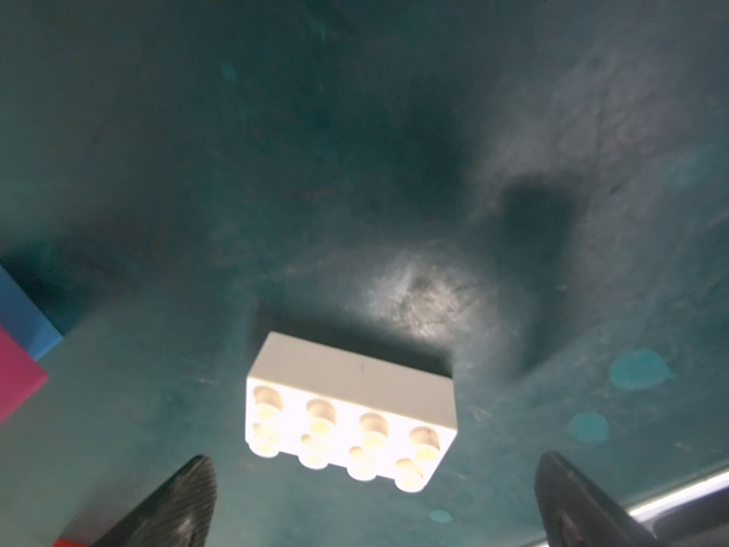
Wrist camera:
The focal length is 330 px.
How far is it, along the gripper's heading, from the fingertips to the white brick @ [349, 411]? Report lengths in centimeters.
1.2 cm
